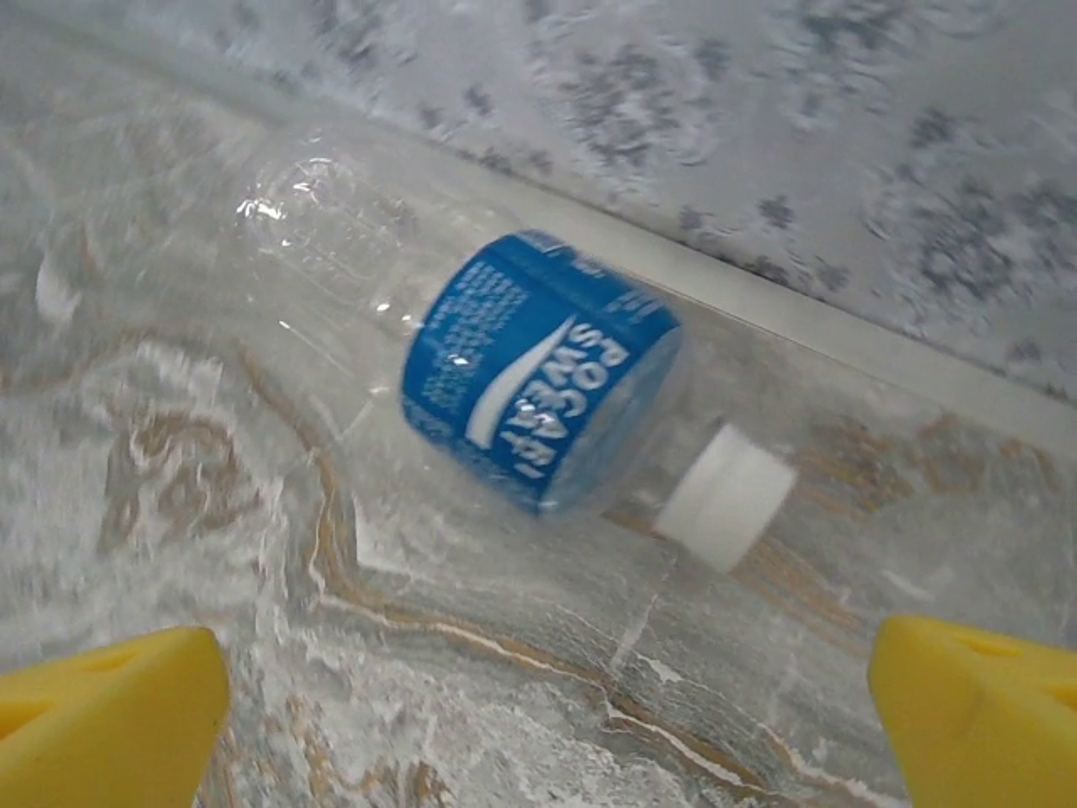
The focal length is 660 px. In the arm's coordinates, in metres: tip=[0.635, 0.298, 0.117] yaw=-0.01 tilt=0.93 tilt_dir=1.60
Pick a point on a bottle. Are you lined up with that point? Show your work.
Bottle: at (532, 362)
Spot straight below the gripper: (564, 696)
Offset right in the picture ≈ -0.004 m
Offset up in the picture ≈ 0.060 m
Picture right, in the arm's axes = (cos(yaw), sin(yaw)) = (cos(-0.01), sin(-0.01)) = (1.000, -0.010)
Picture up, in the arm's axes = (-sin(yaw), cos(yaw)) = (0.010, 1.000)
Move = offset right × picture right + offset up × picture up = -0.004 × (1.000, -0.010) + 0.060 × (0.010, 1.000) = (-0.003, 0.060) m
Goal = tip + move = (0.635, 0.298) + (-0.003, 0.060) = (0.632, 0.358) m
Distance to move = √((-0.003)² + 0.060²) = 0.060 m
Lined up (within 0.02 m)? 0.060 ≥ 0.02, so no
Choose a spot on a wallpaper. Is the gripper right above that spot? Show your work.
Wallpaper: at (869, 152)
Spot straight below the gripper: (564, 696)
Offset right in the picture ≈ 0.089 m
Offset up in the picture ≈ 0.131 m
Picture right, in the arm's axes = (cos(yaw), sin(yaw)) = (cos(-0.01), sin(-0.01)) = (1.000, -0.010)
Picture up, in the arm's axes = (-sin(yaw), cos(yaw)) = (0.010, 1.000)
Move = offset right × picture right + offset up × picture up = 0.089 × (1.000, -0.010) + 0.131 × (0.010, 1.000) = (0.090, 0.130) m
Goal = tip + move = (0.635, 0.298) + (0.090, 0.130) = (0.725, 0.428) m
Distance to move = √(0.090² + 0.130²) = 0.158 m
Lined up (within 0.02 m)? 0.158 ≥ 0.02, so no
